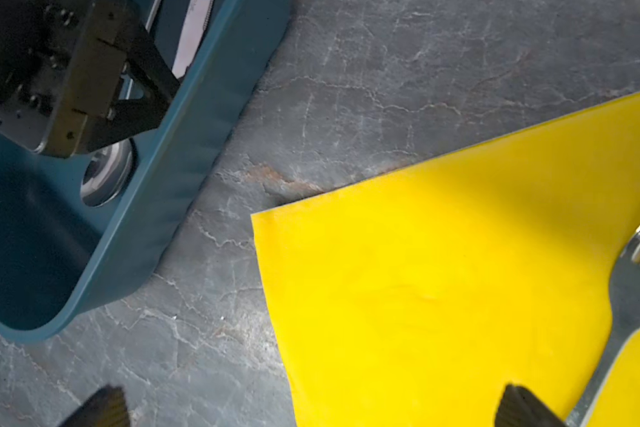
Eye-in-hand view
(1) Which direction in the picture, right or left, would the spoon at (106, 176) travel if it were pushed directly toward the gripper?
Solution: Right.
(2) If air were blown at the yellow paper napkin at (422, 292) from the outside inward toward the photo's middle, which way would the yellow paper napkin at (422, 292) be pushed, left or right?
Solution: Left.
